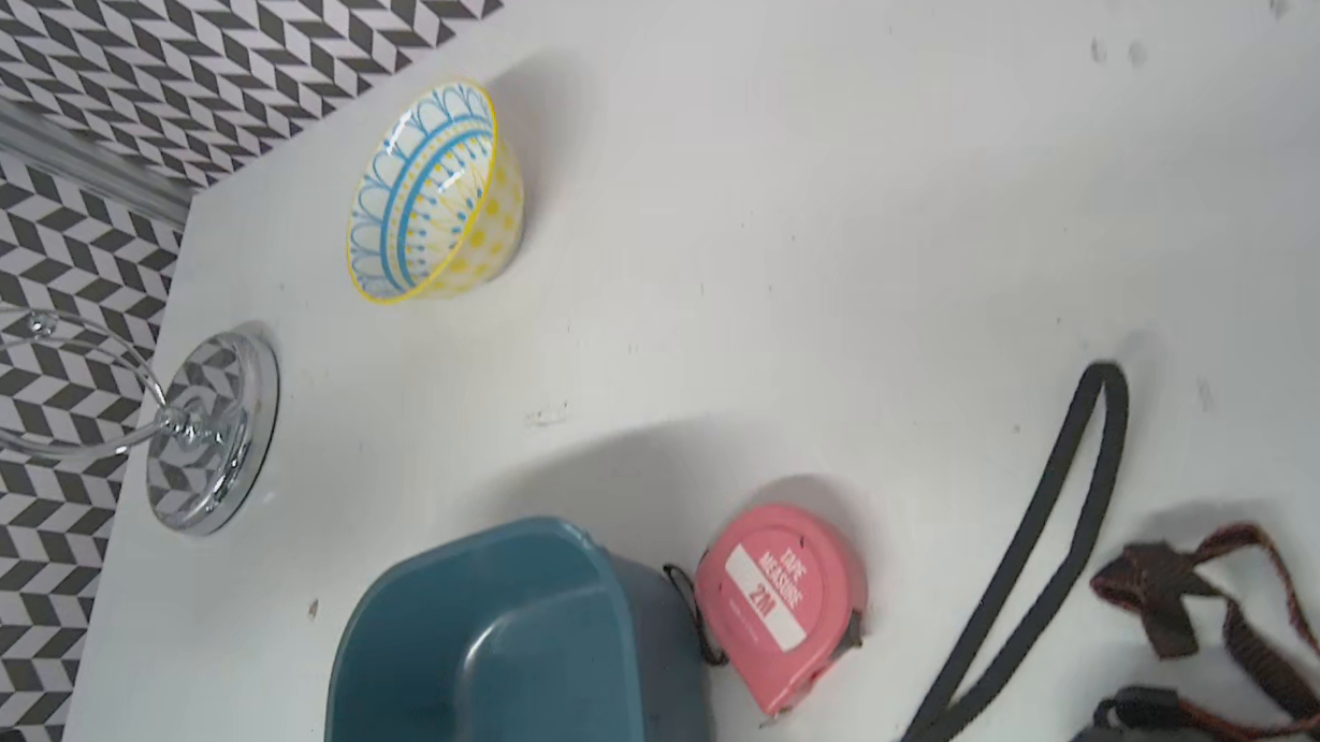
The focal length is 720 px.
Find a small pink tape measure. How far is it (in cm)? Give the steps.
Pixel: (783, 577)
Endpoints: (716, 645), (852, 550)
Apparent size = sqrt((852 - 716)^2 + (645 - 550)^2) = 166 px
Real size: about 5.8 cm
Distance from the camera = focal length * real size / apparent size = 720 * 5.8 / 166 = 25.2 cm
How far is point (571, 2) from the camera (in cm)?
44.8
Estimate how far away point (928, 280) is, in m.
0.27
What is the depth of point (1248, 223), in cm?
22.3
